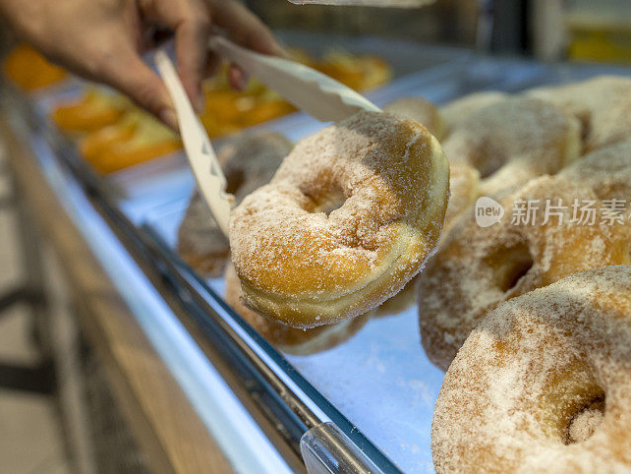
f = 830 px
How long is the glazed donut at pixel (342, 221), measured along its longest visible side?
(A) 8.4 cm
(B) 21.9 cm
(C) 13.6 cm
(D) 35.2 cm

A

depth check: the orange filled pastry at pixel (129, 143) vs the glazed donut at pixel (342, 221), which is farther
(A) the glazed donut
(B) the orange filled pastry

B

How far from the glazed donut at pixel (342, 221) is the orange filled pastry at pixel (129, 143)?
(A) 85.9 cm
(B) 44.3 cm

B

